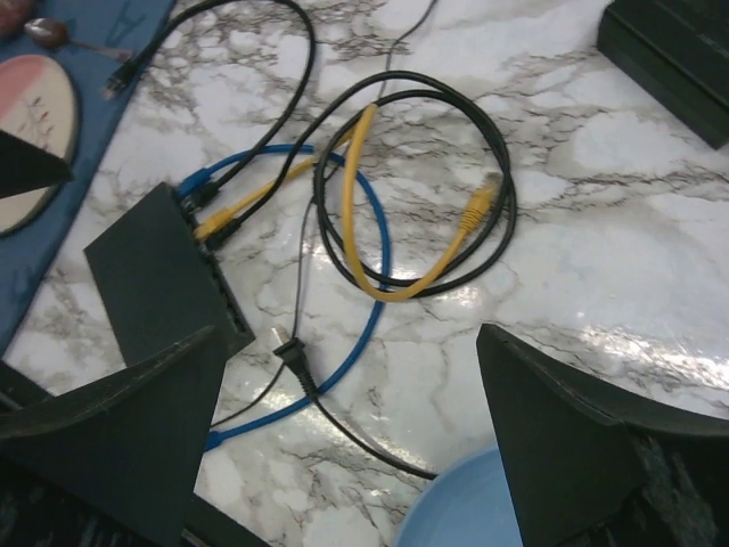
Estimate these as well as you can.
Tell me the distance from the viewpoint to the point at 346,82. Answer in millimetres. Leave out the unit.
362
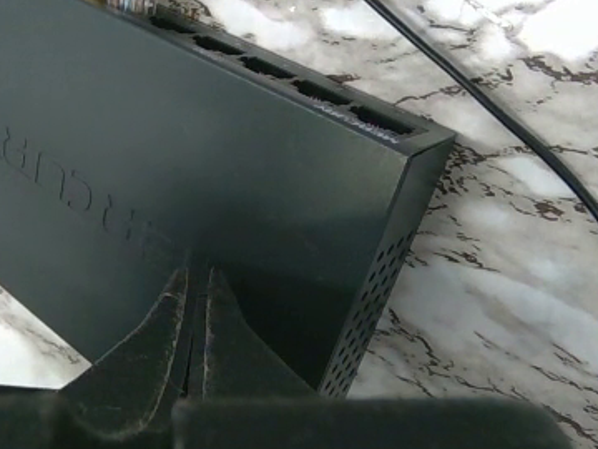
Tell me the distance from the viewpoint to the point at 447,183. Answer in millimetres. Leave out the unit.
142
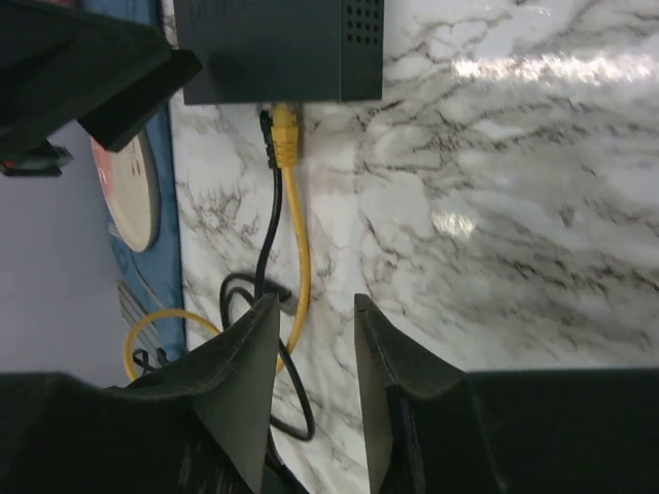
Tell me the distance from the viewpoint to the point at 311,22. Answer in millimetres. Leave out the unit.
166
